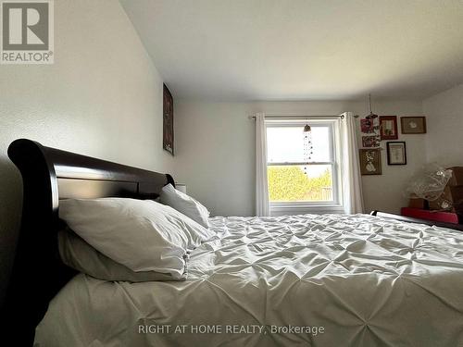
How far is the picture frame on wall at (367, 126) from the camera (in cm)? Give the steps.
Edge pixels: (366, 118), (366, 133)
Real size ≈ 24.2 cm
Size in pixels = 133 - 118 = 15 px
Focal length ≈ 220 px
Distance = focal length * real size / size in pixels = 220 * 24.2 / 15 = 354.9 cm
